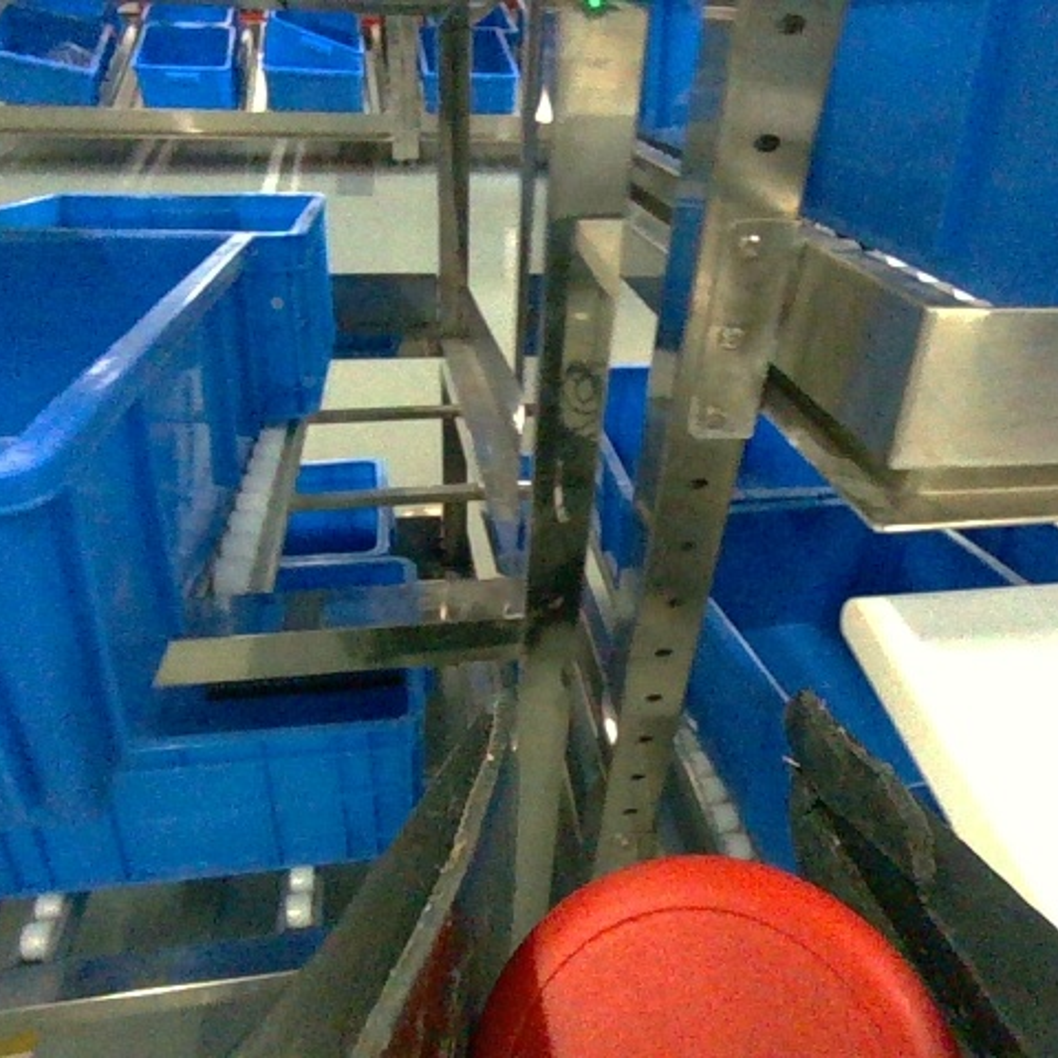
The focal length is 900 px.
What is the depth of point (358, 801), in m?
0.821
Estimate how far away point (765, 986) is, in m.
0.066
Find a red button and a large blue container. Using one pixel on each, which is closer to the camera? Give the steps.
Red button: at (715, 970), depth ≈ 6.7 cm
Large blue container: at (23, 508), depth ≈ 31.0 cm
Compare the depths: 6.7 < 31.0
Closer to the camera: red button
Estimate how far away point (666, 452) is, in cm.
48.1
